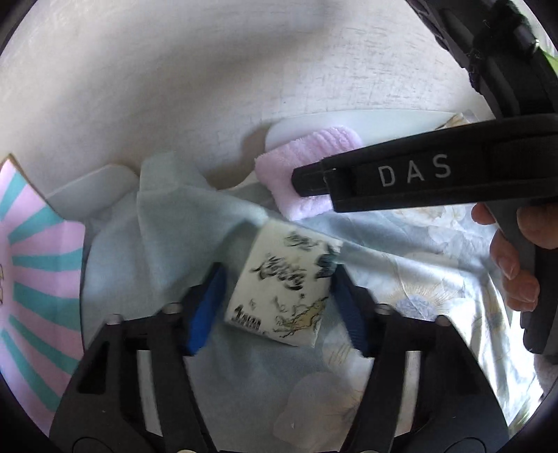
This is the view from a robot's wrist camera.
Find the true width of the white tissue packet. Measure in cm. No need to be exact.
It's about 5 cm across.
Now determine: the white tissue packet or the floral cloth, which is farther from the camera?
I'd go with the floral cloth.
